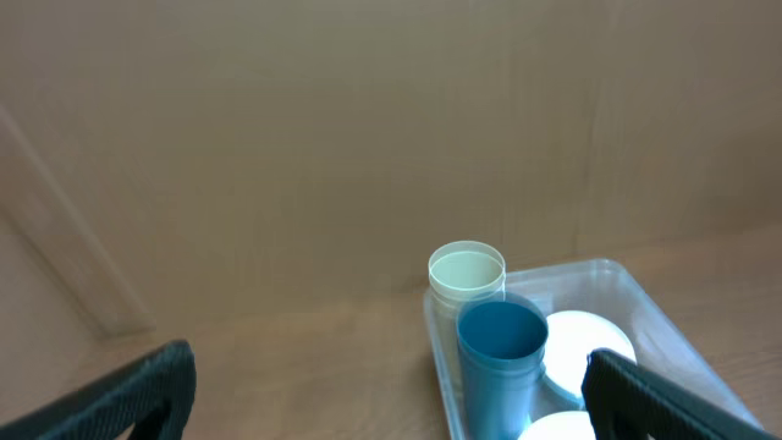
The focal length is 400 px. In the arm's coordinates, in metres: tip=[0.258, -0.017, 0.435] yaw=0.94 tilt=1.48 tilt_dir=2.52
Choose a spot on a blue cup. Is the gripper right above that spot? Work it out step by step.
Blue cup: at (501, 325)
Where the gripper would land: below the picture
Error right in the picture ≈ 0.093 m
Error up in the picture ≈ 0.255 m
Picture right, in the arm's axes = (cos(yaw), sin(yaw)) = (cos(0.94), sin(0.94)) = (0.590, 0.808)
Picture up, in the arm's axes = (-sin(yaw), cos(yaw)) = (-0.808, 0.590)
Move = error right * picture right + error up * picture up = 0.093 * (0.590, 0.808) + 0.255 * (-0.808, 0.590) = (-0.151, 0.226) m
Goal = tip + move = (0.258, -0.017) + (-0.151, 0.226) = (0.107, 0.209) m
Length of the move = sqrt((-0.151)^2 + 0.226^2) = 0.272 m
Lined up (within 0.02 m)? 0.272 >= 0.02, so no
